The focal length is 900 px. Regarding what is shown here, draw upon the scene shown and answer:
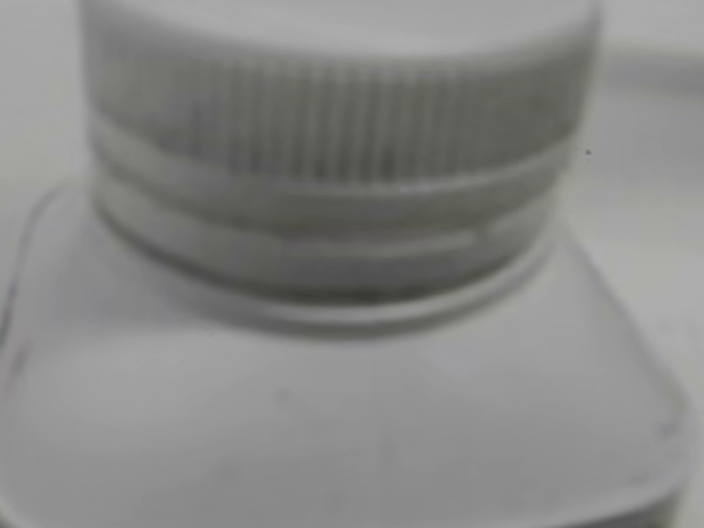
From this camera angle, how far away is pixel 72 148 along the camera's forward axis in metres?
0.289

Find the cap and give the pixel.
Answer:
[339, 80]

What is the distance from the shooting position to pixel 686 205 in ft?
0.989

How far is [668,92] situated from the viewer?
14.66 inches

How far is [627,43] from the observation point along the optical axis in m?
0.413

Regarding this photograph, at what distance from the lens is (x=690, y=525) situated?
0.193m

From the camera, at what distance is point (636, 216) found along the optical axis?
292 mm

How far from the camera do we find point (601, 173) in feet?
1.027

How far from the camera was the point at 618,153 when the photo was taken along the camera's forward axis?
326 millimetres
